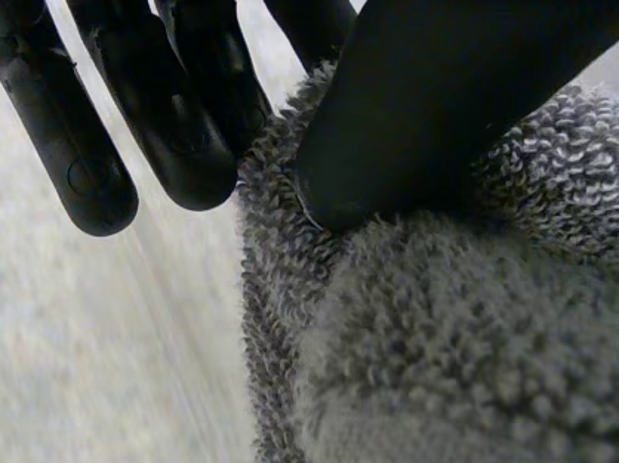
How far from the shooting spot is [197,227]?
2.523 ft

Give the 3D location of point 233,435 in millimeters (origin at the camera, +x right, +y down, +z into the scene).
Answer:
(-99, 263, 749)

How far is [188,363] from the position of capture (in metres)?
0.742

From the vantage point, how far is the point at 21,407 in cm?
66.4

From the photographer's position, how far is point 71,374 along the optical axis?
691 mm

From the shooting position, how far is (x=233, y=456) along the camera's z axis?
29.29 inches

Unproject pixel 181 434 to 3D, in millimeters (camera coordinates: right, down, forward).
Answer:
(-161, 255, 726)

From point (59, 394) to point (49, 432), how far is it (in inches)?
1.75

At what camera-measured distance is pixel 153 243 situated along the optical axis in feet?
2.437

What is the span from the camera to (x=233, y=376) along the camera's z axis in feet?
2.497

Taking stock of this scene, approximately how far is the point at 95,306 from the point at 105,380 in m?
0.092

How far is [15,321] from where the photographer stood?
67.5cm

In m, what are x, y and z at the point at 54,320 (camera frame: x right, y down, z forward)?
(-0.312, 0.109, 0.692)

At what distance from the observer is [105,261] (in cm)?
71.8
